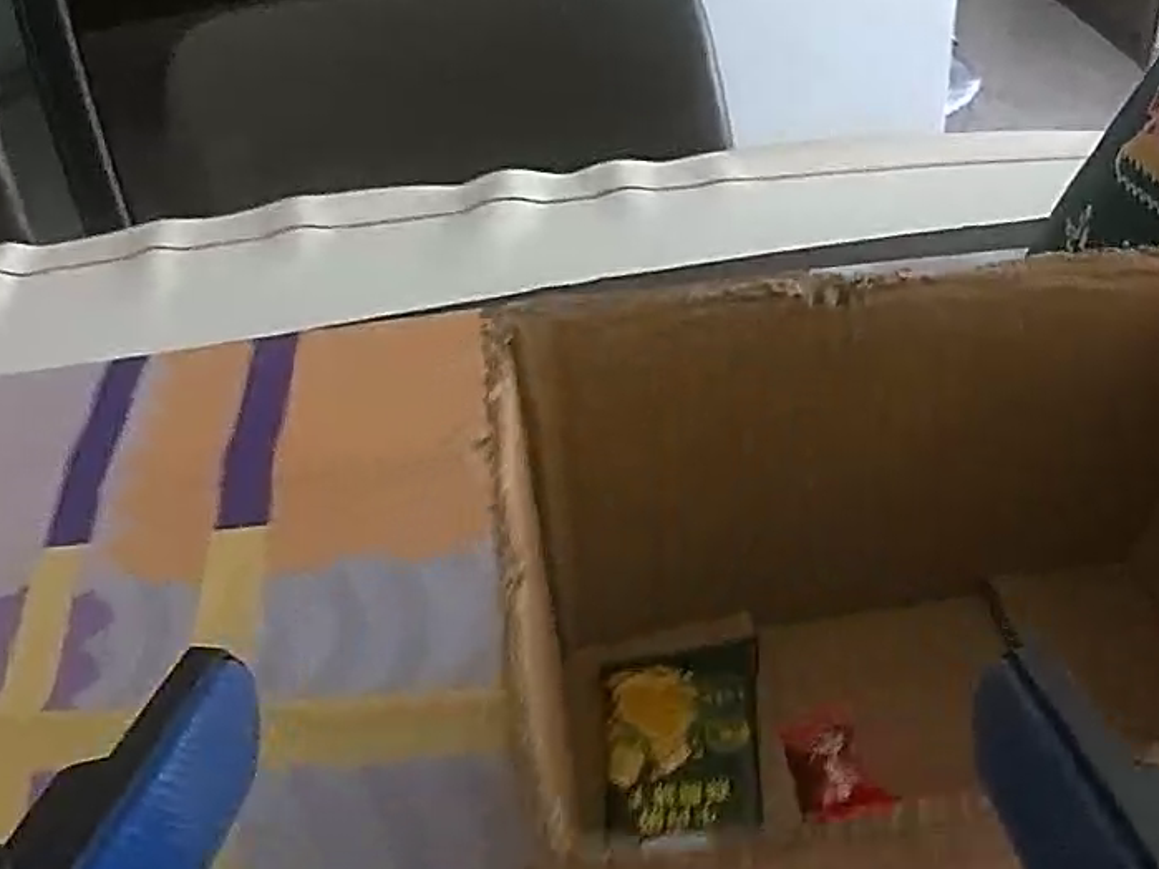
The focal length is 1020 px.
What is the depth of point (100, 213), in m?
1.47
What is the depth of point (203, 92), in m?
0.60
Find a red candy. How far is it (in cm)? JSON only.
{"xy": [834, 768], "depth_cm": 28.9}
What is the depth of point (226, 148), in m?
0.61
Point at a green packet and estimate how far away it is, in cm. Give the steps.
Pixel: (674, 743)
Opposite edges: (603, 741), (758, 736)
Size in pixels = √((758 - 603)² + (741 - 736)²) = 155 px
True size ≈ 4.8 cm
Distance = focal length · true size / size in pixels = 1020 · 4.8 / 155 = 31.6 cm
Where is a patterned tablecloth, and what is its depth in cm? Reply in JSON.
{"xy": [163, 553], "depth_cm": 39.4}
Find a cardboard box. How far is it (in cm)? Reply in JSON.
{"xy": [892, 453], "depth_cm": 29.4}
